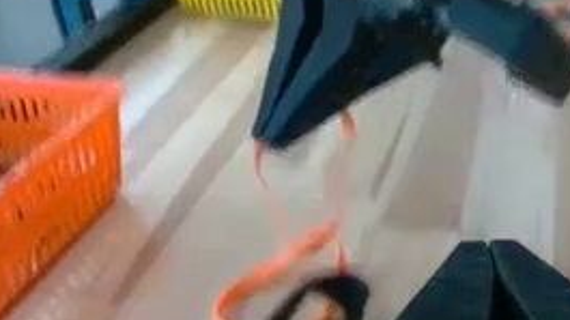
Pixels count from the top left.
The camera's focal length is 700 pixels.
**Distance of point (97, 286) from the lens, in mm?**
326mm

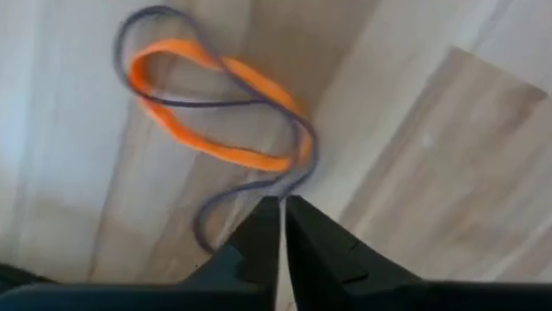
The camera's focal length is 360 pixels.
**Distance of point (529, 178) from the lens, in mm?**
155mm

